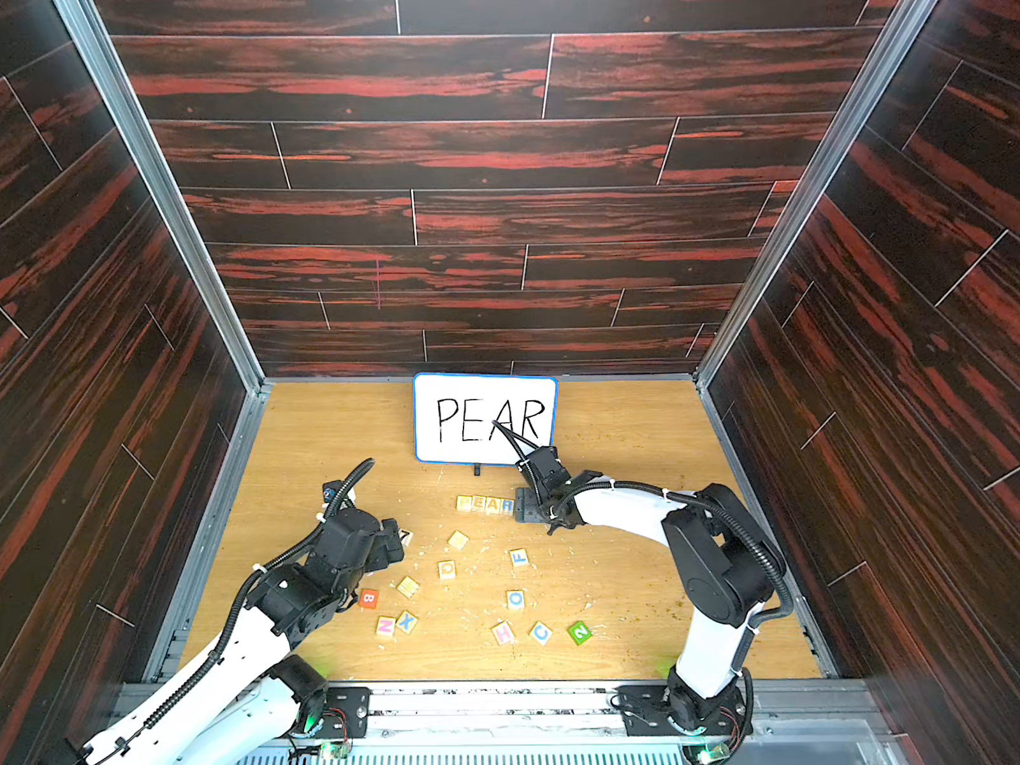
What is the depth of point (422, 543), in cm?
93.5
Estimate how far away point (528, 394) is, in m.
0.95
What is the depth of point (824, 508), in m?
0.84
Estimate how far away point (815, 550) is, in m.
0.87
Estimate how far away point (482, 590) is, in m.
0.88
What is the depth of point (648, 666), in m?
0.80
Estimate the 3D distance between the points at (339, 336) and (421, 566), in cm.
57.7
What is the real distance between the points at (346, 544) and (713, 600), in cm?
41.6
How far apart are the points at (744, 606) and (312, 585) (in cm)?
47.6
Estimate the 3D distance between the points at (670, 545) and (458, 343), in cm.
74.8
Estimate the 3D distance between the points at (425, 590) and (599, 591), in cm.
32.7
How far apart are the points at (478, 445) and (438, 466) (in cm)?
10.1
